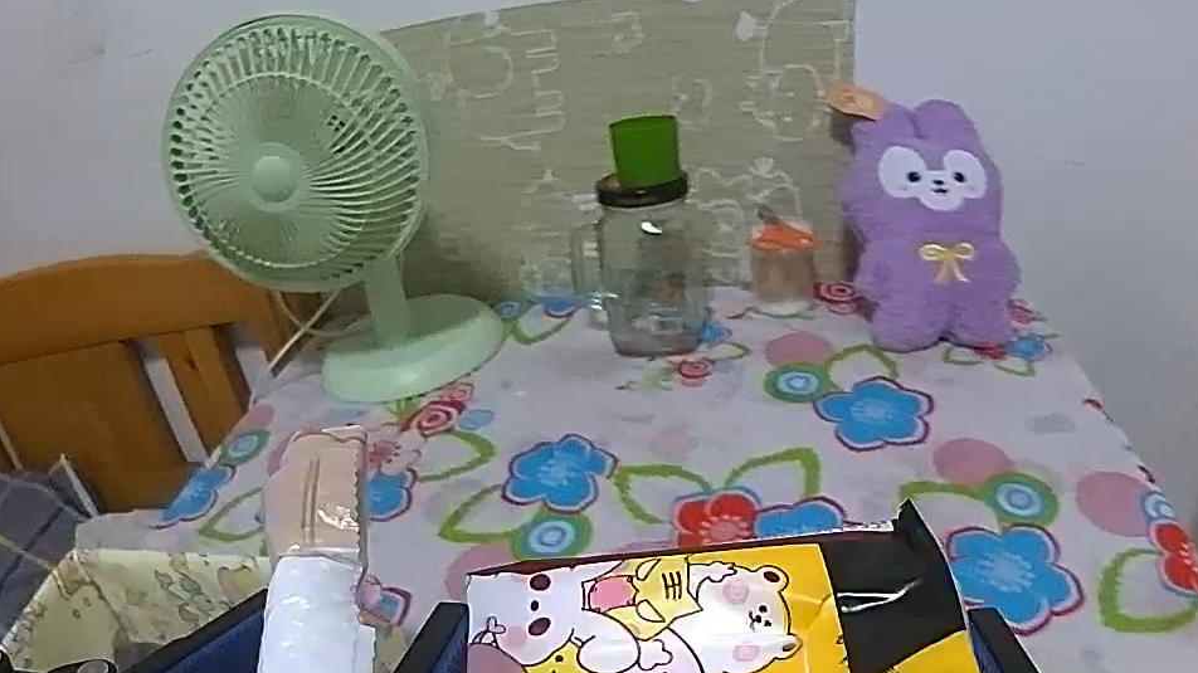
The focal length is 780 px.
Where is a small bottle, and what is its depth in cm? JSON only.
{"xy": [648, 228], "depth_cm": 57.1}
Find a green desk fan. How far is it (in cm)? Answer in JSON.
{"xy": [292, 132], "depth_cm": 43.8}
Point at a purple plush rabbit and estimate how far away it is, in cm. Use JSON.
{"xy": [921, 194], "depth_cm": 58.7}
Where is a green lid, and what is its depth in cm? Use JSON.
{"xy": [642, 144], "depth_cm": 54.3}
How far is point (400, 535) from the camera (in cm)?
45.7
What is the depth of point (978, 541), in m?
0.42
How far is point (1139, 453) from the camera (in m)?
0.84
